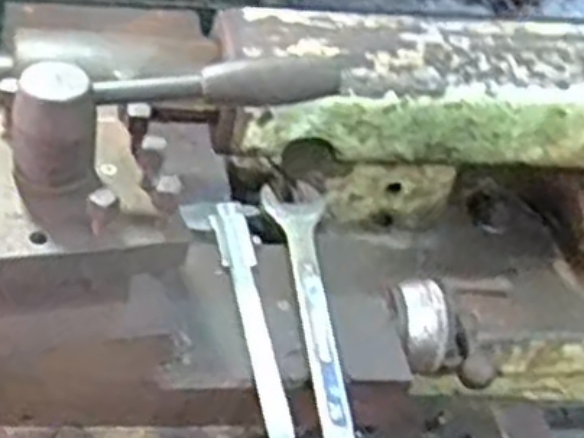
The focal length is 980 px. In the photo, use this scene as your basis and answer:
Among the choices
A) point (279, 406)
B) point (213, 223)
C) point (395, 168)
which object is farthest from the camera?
point (395, 168)

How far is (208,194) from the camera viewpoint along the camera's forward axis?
36.21 inches

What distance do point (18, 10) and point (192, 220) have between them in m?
0.456

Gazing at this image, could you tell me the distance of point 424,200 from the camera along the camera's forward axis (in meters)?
0.876

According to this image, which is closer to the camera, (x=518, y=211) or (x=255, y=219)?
(x=255, y=219)

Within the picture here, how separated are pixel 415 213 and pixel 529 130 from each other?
0.397 ft

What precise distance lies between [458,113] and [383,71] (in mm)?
71

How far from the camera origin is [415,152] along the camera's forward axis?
32.49 inches

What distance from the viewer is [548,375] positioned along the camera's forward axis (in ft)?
2.880

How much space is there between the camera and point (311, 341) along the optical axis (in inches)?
26.65

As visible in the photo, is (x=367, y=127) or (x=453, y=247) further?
(x=453, y=247)

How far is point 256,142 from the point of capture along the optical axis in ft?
2.598

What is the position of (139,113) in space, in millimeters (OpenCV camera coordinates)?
(-96, -66, 614)

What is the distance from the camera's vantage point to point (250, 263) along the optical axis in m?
0.729

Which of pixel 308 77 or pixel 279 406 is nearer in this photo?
pixel 308 77

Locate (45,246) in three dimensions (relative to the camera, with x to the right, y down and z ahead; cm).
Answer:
(-14.1, 1.6, 55.4)

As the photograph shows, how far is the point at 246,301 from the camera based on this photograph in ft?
2.303

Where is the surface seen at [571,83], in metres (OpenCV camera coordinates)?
(0.219, -0.107, 0.818)

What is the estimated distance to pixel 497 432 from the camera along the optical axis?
824mm

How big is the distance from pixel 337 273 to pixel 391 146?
12.6 centimetres

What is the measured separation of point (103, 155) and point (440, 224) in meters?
0.376

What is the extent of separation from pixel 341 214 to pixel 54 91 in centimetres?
38.5

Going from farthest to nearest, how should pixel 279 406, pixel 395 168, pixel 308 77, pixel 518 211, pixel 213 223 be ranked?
pixel 518 211, pixel 395 168, pixel 213 223, pixel 279 406, pixel 308 77
